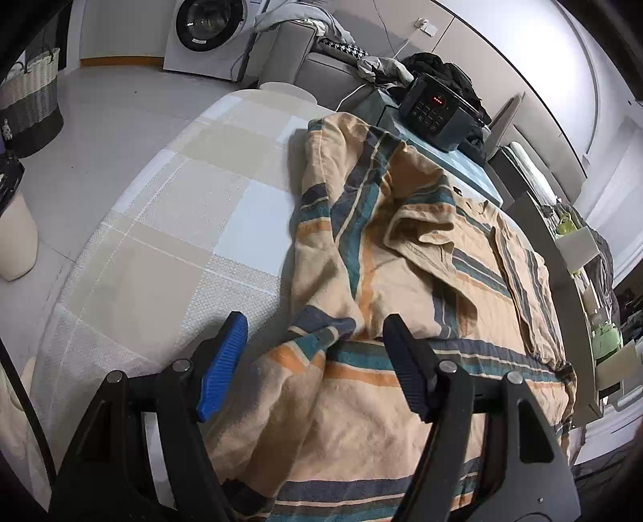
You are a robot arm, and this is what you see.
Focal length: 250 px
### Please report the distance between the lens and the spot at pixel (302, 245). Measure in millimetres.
It's roughly 177 millimetres from the lens.

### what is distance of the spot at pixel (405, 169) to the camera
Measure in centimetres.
Roughly 23.7 centimetres.

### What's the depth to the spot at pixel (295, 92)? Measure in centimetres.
It's 114.4 centimetres away.

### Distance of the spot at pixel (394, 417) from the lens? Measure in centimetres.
12.2 centimetres, roughly.

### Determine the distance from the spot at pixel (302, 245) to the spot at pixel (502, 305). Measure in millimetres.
Approximately 275 millimetres.

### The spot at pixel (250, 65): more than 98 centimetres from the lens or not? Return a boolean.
true

